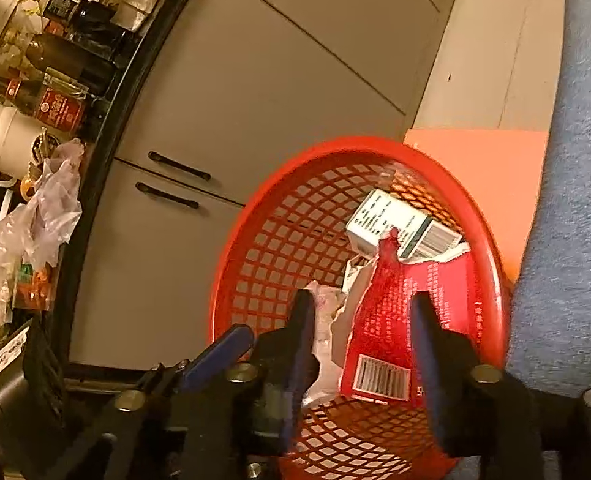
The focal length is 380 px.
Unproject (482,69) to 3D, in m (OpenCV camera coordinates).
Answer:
(0.530, -0.490, 0.905)

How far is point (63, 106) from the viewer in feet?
1.984

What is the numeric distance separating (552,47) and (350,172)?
0.963 m

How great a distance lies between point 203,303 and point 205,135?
13.39 inches

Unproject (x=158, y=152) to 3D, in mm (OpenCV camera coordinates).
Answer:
(-244, -145, 617)

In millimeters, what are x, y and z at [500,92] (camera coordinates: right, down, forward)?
(550, -401, 857)

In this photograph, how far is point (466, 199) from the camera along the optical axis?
0.474 ft

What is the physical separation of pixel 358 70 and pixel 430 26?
0.365m

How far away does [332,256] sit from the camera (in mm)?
307

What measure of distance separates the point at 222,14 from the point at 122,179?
344 millimetres

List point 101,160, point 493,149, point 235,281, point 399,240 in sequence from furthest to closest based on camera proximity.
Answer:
point 101,160, point 493,149, point 235,281, point 399,240

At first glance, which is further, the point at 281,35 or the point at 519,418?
the point at 281,35

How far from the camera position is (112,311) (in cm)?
64.0

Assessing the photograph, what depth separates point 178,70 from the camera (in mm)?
590

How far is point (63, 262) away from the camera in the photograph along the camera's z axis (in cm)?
55.0

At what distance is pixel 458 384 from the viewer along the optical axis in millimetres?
76

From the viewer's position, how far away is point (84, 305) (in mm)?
603

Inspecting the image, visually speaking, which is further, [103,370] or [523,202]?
[103,370]

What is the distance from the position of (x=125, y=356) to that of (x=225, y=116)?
0.508 m

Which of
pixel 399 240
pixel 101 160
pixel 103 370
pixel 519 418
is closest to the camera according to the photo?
pixel 519 418

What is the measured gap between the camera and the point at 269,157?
0.764 meters

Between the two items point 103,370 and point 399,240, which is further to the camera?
point 103,370

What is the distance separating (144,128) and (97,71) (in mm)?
157
